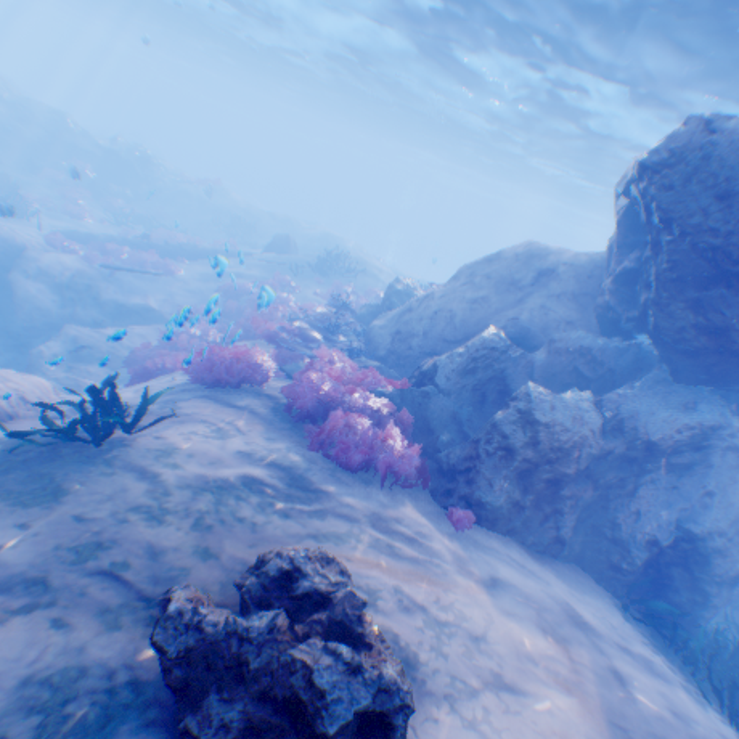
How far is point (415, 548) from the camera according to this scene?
19.9ft

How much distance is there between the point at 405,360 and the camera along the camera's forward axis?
1243cm

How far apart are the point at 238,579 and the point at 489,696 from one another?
2.46 metres

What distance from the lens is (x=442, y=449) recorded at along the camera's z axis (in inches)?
345

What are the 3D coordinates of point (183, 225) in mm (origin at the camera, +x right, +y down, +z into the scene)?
(-11622, -9028, 34806)

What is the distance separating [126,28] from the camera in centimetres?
5397

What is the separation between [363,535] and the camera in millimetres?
5968

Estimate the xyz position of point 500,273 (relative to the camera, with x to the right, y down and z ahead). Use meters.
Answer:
(3.27, -2.32, 12.57)

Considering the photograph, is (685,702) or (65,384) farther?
(65,384)

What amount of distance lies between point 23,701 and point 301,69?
4336cm

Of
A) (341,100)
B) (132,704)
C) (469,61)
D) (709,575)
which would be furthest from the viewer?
(341,100)

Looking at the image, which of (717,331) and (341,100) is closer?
(717,331)

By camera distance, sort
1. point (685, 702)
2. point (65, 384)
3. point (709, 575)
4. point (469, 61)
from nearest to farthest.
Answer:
point (685, 702), point (709, 575), point (65, 384), point (469, 61)

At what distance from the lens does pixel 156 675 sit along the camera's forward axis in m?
3.73

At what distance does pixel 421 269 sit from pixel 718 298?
7022 cm

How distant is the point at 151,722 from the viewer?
346cm

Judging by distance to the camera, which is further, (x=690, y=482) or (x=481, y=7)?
(x=481, y=7)

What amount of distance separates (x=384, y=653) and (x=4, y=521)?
13.0 ft

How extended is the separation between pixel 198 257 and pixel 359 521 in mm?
21875

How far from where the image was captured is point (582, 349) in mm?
9821

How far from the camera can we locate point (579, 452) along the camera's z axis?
808 cm

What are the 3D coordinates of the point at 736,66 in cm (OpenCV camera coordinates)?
(1044, -855, 1420)

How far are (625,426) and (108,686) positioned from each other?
807cm
